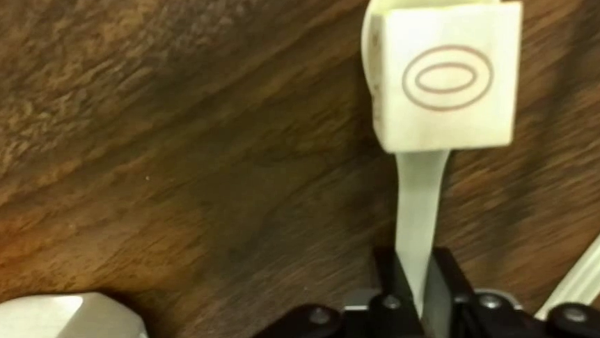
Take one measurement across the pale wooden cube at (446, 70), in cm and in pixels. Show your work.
True size ≈ 3.1 cm
Edges: (443, 7), (451, 148)
Size in the image = √((451 − 443)² + (148 − 7)²) = 141 px
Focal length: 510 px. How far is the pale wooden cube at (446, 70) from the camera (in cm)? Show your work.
Depth = focal length × true size / size in the image = 510 × 3.1 / 141 = 11.2 cm
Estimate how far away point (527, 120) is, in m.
0.154
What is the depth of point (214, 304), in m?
0.190
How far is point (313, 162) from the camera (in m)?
0.163
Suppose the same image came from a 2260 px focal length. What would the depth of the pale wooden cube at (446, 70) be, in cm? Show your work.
Depth = focal length × true size / size in the image = 2260 × 3.1 / 141 = 49.7 cm
